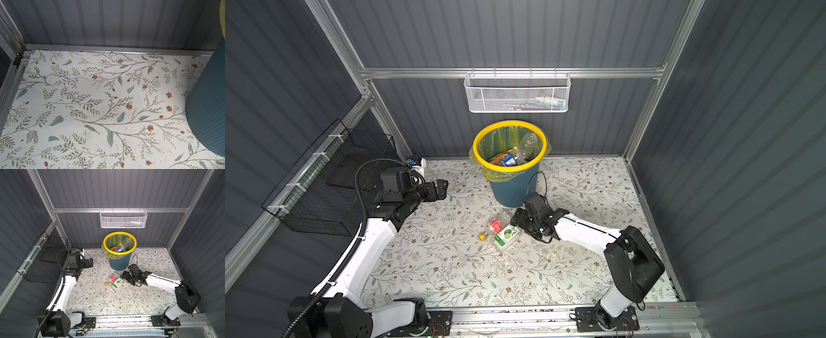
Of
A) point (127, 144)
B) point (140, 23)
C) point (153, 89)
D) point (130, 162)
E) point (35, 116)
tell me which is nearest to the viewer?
point (130, 162)

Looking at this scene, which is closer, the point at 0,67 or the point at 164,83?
the point at 164,83

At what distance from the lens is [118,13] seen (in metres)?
0.44

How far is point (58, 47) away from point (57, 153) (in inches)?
12.52

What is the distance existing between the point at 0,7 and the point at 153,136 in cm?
49.1

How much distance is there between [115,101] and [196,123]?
0.20 m

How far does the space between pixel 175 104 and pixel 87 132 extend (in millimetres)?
233

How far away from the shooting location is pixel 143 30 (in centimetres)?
47.5

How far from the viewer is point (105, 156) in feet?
1.05

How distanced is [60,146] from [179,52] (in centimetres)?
44.4

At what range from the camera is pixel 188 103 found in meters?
0.35

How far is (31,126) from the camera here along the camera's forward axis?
363 mm

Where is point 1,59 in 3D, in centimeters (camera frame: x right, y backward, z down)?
(-31.1, -48.7, -6.4)

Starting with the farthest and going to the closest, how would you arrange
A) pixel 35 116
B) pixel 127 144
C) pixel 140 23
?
pixel 140 23, pixel 35 116, pixel 127 144

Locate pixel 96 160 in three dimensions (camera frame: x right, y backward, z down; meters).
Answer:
(-0.032, -0.317, 0.152)

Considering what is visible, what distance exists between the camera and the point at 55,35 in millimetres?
510

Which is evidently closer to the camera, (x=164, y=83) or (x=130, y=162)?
(x=130, y=162)

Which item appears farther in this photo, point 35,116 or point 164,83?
point 164,83

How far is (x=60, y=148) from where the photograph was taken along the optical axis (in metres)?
0.33

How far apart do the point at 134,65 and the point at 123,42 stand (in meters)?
0.10

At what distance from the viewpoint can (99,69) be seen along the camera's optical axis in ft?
1.48

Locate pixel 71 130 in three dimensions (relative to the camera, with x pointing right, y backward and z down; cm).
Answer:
(-9.1, -35.4, 9.9)

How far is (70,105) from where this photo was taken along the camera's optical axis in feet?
1.28
